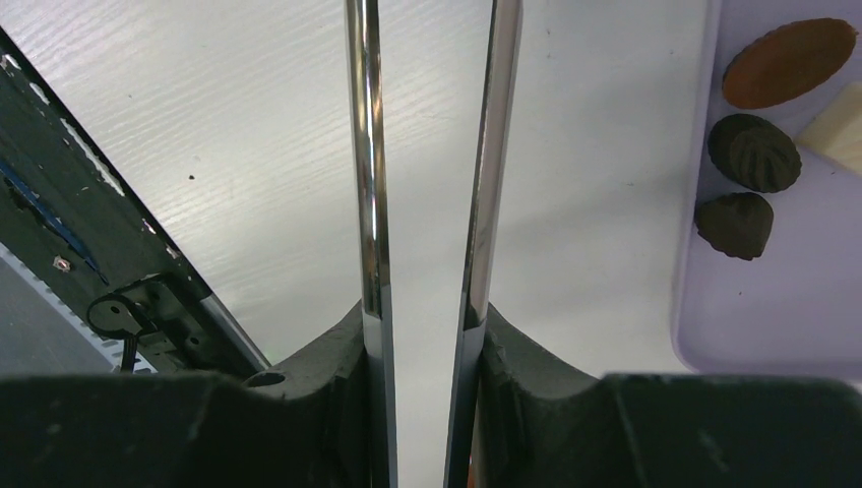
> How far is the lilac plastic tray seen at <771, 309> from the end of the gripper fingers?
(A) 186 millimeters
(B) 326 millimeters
(A)
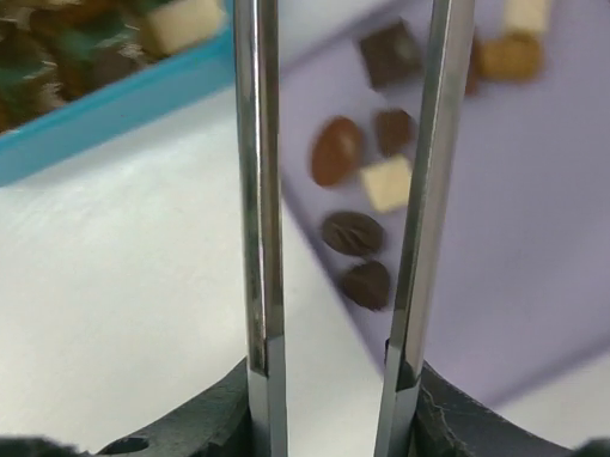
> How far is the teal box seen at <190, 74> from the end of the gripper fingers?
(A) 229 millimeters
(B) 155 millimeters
(B)
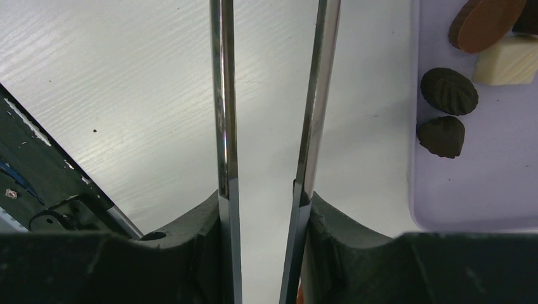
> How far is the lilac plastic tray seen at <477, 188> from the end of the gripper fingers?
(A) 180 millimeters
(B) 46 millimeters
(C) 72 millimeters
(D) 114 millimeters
(A)
